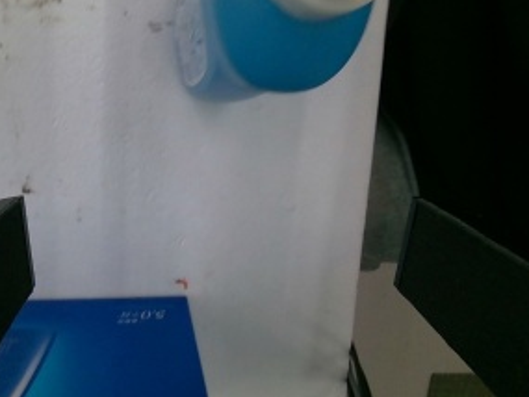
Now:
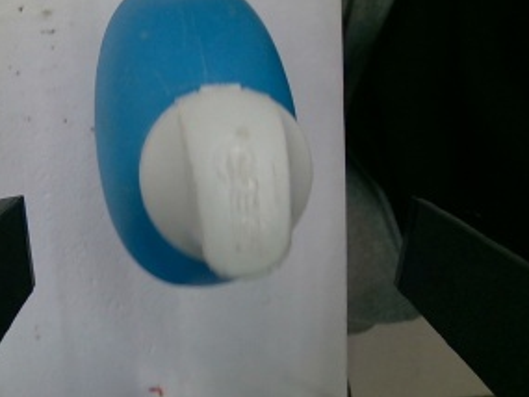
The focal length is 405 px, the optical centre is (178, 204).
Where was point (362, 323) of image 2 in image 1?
[370, 259]
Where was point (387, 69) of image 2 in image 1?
[423, 10]
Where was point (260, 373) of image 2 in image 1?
[278, 277]
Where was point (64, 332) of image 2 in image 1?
[103, 217]
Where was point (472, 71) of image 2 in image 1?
[509, 8]
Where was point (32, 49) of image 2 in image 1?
out of view
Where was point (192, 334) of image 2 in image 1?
[220, 232]
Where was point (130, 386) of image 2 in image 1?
[159, 275]
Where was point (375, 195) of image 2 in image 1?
[397, 135]
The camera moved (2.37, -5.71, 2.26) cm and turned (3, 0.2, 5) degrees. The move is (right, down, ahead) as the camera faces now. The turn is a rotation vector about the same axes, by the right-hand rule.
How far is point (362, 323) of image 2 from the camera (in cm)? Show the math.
Same point in image 1: (370, 259)
Lens distortion: small
With the camera's turn undone = (370, 259) rotated by (-3, -0.2, -5) degrees = (375, 264)
Disparity in y = 264 − 323 = -59 px
Pixels from centre = 264 − 204 = 60 px
Depth = (focal length × move down − pixels from centre × move ahead) / disparity = (405 × (-5.71) − 60 × 2.26) / (-59) = (-2312.55 − 135.6) / (-59) = -2448.15 / (-59) = 41.5 cm
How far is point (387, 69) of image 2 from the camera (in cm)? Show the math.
Same point in image 1: (423, 10)
Lens distortion: small
With the camera's turn undone = (423, 10) rotated by (-3, -0.2, -5) degrees = (399, 16)
Disparity in y = 16 − 69 = -53 px
Pixels from centre = 16 − 204 = -188 px
Depth = (focal length × move down − pixels from centre × move ahead) / disparity = (405 × (-5.71) − (-188) × 2.26) / (-53) = (-2312.55 − (-424.88)) / (-53) = -1887.67 / (-53) = 35.6 cm
